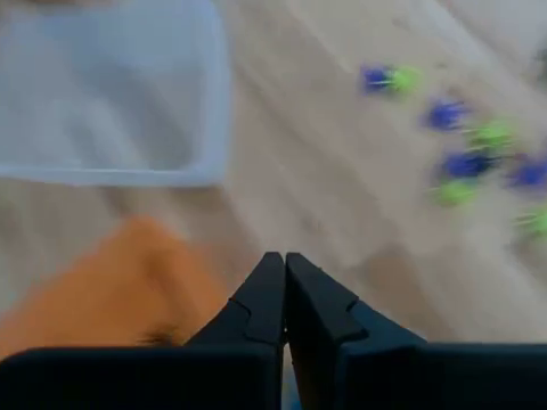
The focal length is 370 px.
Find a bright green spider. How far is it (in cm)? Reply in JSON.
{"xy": [545, 222], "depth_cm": 24.3}
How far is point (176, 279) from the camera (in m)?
0.288
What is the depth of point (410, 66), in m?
0.282
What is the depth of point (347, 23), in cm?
30.0
